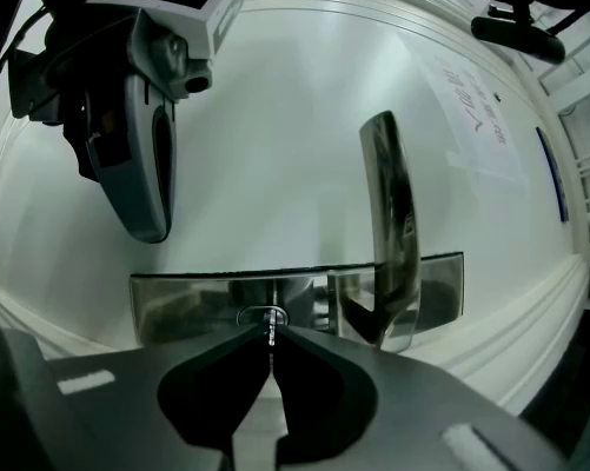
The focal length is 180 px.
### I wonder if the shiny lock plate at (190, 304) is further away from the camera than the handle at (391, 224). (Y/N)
Y

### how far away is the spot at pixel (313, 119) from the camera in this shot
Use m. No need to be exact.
Around 0.16m.

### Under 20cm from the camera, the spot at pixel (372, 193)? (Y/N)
Y

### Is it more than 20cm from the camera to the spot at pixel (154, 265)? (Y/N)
N

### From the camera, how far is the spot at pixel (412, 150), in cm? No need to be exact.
Roughly 16cm from the viewpoint.

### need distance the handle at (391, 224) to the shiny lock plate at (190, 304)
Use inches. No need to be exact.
approx 6in

